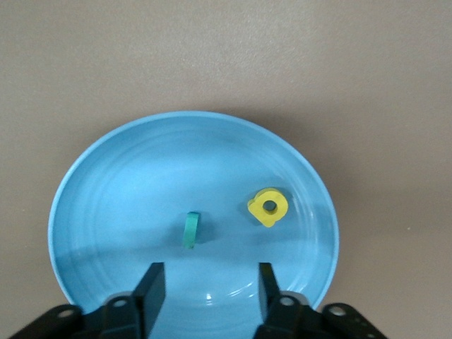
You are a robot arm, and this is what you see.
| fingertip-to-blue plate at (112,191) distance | 9.0 cm. |
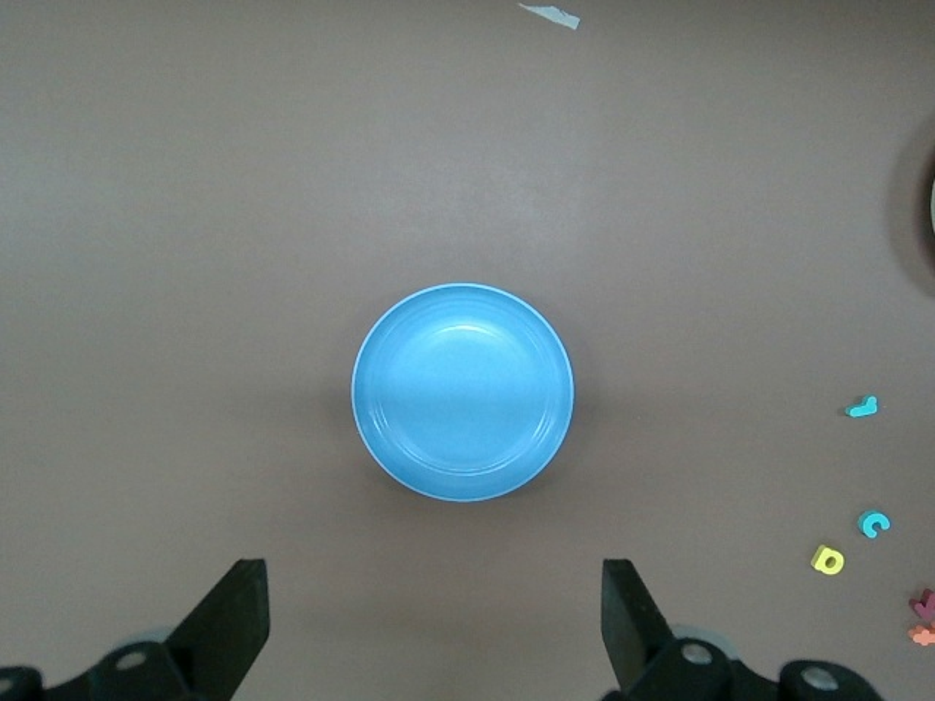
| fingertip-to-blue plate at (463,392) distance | 35.9 cm. |
